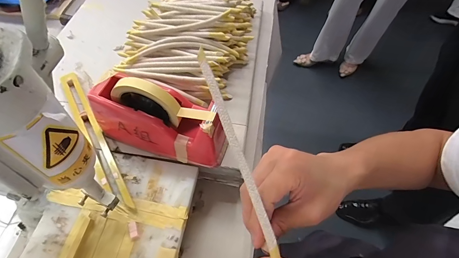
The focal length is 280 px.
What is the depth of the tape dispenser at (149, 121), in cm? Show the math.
Opposite edges: (86, 95), (226, 142)
Actual size ≈ 21.8 cm
Size in the image = √((226 − 86)² + (142 − 95)²) = 148 px
Distance = focal length × actual size ÷ size in the image = 280 × 21.8 ÷ 148 = 41.2 cm
